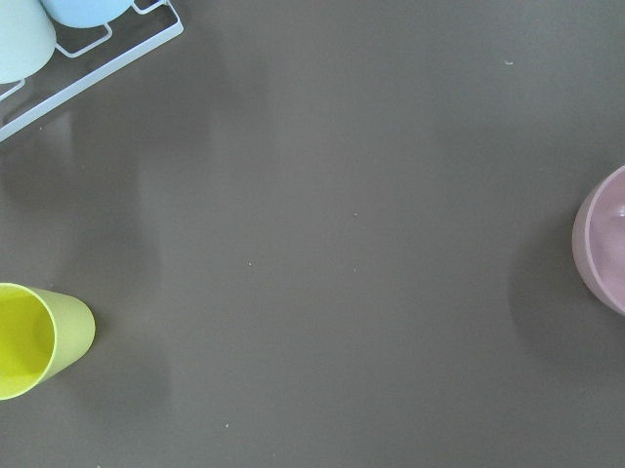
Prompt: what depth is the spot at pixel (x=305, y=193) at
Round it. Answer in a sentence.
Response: The spot at pixel (x=305, y=193) is at a depth of 0.39 m.

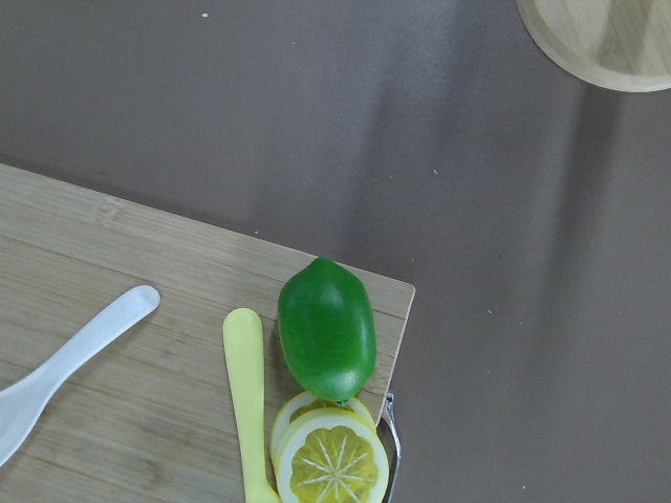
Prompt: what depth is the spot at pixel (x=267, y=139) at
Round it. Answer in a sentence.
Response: The spot at pixel (x=267, y=139) is at a depth of 0.31 m.

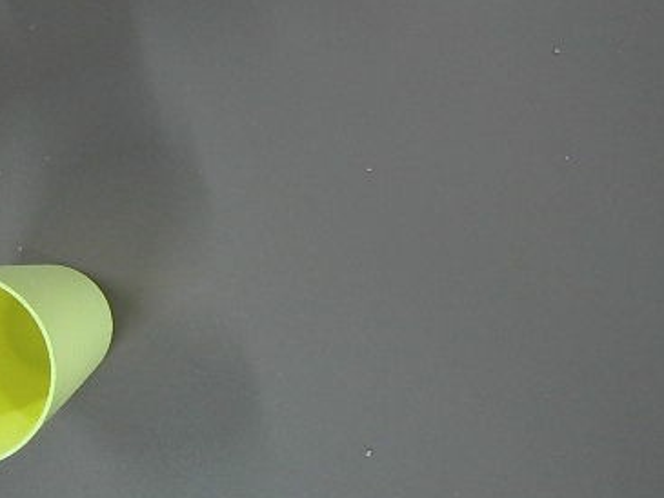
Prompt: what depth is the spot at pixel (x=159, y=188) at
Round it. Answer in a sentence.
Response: The spot at pixel (x=159, y=188) is at a depth of 0.39 m.

